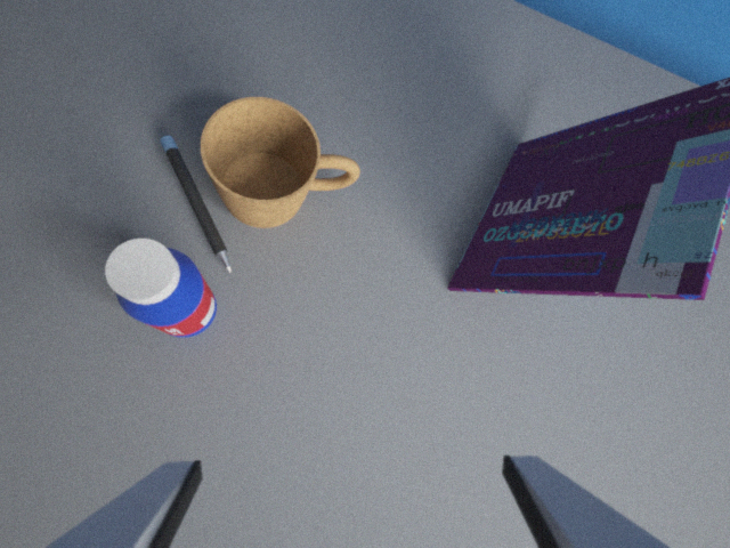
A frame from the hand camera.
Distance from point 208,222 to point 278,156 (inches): 3.2 inches
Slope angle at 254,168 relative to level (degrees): 0°
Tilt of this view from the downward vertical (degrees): 19°
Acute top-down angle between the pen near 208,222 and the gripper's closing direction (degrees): 62°
